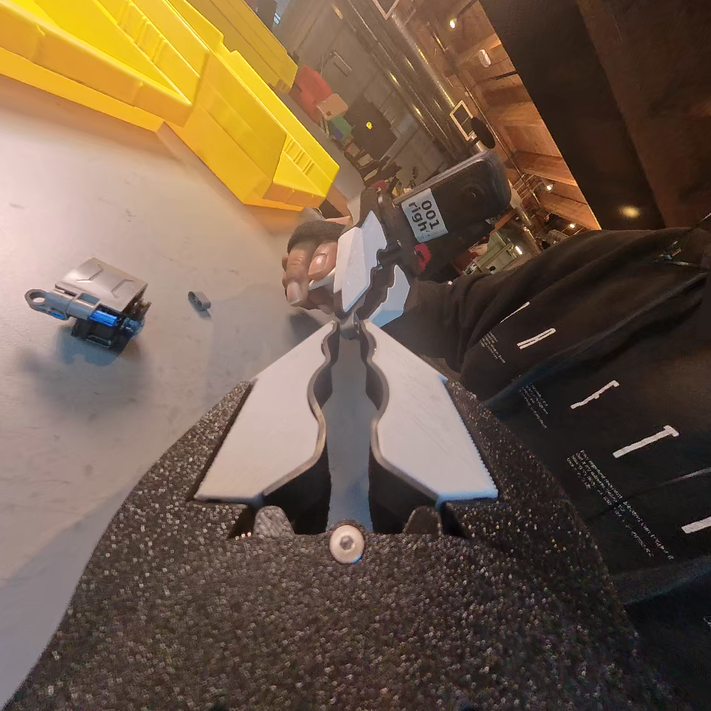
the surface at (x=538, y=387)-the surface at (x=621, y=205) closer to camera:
surface at (x=538, y=387)
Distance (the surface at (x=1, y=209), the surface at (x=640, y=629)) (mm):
409
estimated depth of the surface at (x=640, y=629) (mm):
160
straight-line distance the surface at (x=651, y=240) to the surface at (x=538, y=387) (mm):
183
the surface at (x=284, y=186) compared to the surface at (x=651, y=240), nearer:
surface at (x=651, y=240)
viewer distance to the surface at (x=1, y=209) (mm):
160
